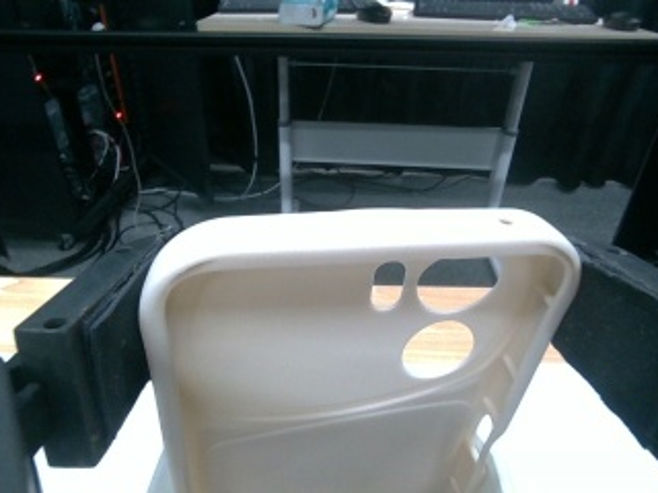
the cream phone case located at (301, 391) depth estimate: 9.8 cm
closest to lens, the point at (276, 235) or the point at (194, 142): the point at (276, 235)
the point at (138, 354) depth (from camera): 8.3 cm
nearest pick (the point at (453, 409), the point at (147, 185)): the point at (453, 409)
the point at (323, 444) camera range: 11.3 cm
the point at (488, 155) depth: 157.8 cm
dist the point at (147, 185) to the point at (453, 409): 200.2 cm
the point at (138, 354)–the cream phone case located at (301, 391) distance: 3.5 cm
